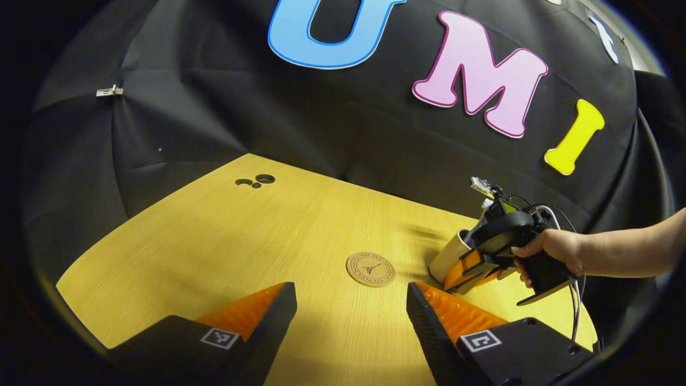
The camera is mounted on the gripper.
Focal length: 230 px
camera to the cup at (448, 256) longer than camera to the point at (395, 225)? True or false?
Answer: False.
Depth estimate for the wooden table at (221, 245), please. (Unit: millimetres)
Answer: 321 mm.
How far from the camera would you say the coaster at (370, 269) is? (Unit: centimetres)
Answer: 36.1 cm.
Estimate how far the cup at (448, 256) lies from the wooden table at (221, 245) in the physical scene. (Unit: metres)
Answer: 0.380 m.
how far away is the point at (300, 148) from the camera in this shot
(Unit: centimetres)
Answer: 62.2 cm.
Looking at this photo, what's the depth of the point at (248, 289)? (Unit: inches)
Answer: 10.4 in.
